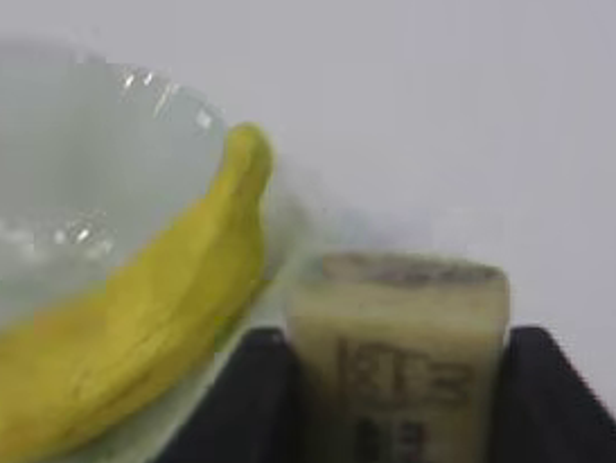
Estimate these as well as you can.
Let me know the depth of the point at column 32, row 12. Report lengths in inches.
19.2

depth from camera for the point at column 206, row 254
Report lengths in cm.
33.9

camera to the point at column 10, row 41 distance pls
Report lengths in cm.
39.3

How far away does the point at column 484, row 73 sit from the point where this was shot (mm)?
477

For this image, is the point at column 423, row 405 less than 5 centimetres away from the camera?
nope

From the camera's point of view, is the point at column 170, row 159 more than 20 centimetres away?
yep

